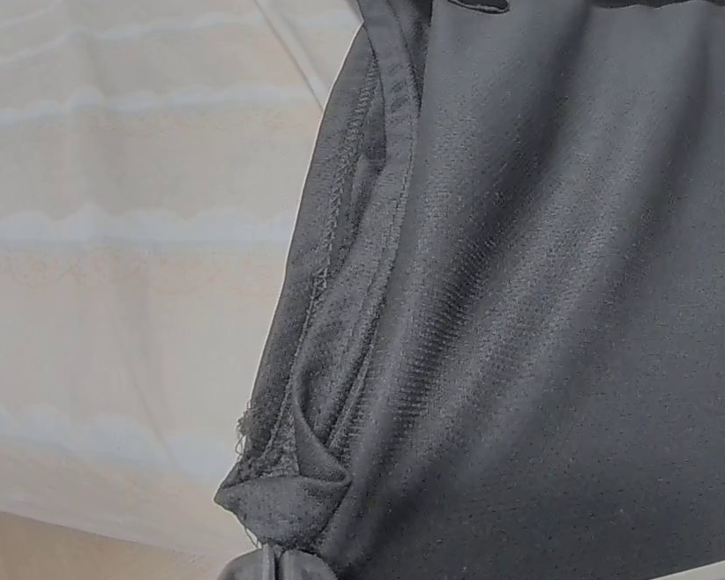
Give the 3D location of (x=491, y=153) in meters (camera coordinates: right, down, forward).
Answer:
(0.040, -0.042, 0.138)

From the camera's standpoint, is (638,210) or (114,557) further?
(114,557)

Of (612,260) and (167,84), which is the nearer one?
(612,260)

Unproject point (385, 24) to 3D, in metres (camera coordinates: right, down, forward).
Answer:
(0.014, -0.124, 0.201)

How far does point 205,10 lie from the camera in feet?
0.77

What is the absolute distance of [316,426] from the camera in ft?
0.35

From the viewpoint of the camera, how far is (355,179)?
0.496ft

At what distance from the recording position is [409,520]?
10.2 centimetres

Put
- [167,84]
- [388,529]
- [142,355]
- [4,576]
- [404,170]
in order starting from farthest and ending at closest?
[4,576]
[167,84]
[404,170]
[142,355]
[388,529]

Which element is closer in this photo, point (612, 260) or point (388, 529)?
point (388, 529)

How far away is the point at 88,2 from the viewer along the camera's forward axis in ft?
0.85

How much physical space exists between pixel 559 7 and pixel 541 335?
0.19 m

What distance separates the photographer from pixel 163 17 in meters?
0.23

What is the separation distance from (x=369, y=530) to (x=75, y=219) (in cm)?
14.8

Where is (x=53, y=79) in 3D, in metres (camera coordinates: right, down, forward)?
(-0.163, -0.120, 0.203)

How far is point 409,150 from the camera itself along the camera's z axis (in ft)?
0.50

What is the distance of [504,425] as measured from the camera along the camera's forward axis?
4.39 inches

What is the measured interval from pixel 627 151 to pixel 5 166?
256 mm

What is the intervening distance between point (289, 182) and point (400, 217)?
4.8 cm

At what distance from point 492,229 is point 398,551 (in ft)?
0.29

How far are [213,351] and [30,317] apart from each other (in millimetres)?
71

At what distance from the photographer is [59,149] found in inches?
6.73

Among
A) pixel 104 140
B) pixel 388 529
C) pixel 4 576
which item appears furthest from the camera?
pixel 4 576
